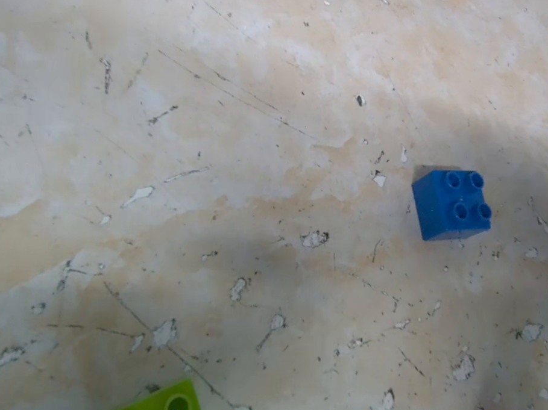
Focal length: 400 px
1.5 centimetres wide hole, the blue brick near <448, 192> pass or not
No.
